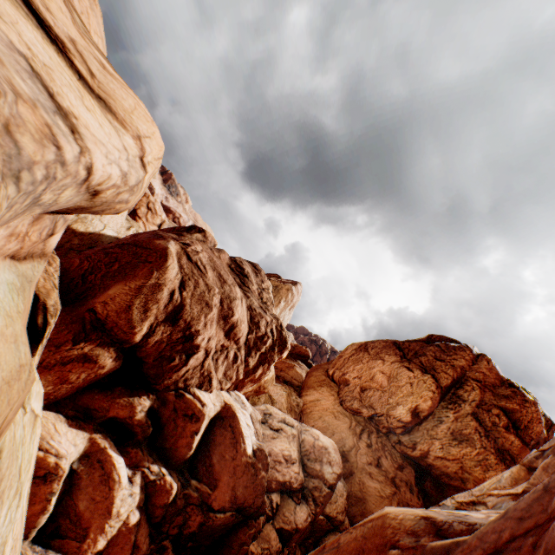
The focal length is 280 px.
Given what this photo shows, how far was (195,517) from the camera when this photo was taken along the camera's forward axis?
13180 millimetres

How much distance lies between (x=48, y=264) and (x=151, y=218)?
152ft

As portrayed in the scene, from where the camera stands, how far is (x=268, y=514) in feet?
74.4

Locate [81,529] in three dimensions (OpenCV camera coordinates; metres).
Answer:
(-7.33, 9.40, 10.35)

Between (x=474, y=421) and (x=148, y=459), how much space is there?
27963 millimetres

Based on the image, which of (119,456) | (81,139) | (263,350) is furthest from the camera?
(263,350)

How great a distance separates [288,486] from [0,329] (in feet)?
88.2

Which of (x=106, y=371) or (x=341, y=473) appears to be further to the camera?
(x=341, y=473)

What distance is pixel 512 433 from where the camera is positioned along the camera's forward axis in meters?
24.3

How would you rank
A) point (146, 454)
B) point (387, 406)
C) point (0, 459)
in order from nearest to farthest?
point (0, 459)
point (146, 454)
point (387, 406)

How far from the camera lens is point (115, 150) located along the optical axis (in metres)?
3.91

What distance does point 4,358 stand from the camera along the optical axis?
334cm

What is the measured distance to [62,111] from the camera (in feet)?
9.81

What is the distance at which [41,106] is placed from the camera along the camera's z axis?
2664 mm

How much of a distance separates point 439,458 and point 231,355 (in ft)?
77.1

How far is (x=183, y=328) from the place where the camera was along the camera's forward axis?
49.4 feet

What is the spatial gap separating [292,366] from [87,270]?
121ft

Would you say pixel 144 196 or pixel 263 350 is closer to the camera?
pixel 263 350

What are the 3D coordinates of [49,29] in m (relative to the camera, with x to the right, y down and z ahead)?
(-3.05, -3.32, 3.72)

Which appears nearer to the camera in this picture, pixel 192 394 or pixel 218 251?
pixel 192 394

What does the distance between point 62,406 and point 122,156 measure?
13.5 metres

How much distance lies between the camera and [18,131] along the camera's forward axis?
2.28 metres

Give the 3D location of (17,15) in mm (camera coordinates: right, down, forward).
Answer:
(-2879, -2908, 3076)
